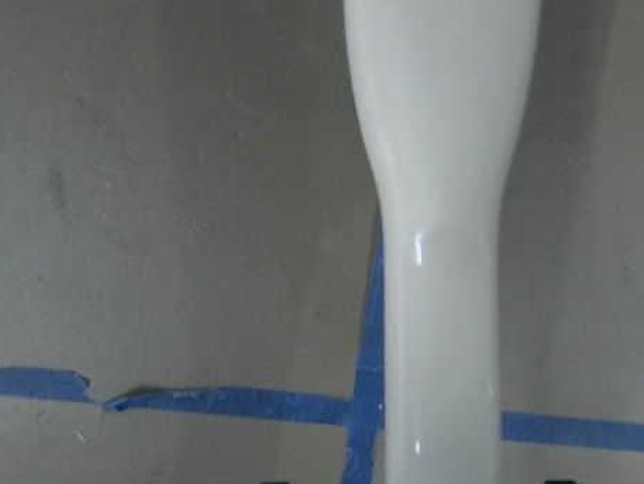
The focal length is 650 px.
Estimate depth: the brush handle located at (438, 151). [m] 0.124 meters, roughly.
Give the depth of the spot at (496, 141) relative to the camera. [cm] It's roughly 12.5 centimeters from the lens.
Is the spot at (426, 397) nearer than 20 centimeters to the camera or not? Yes
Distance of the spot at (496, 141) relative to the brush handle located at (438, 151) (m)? It's about 0.012 meters.
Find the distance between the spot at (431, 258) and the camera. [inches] The depth is 4.9 inches.
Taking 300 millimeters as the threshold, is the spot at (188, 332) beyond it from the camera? No
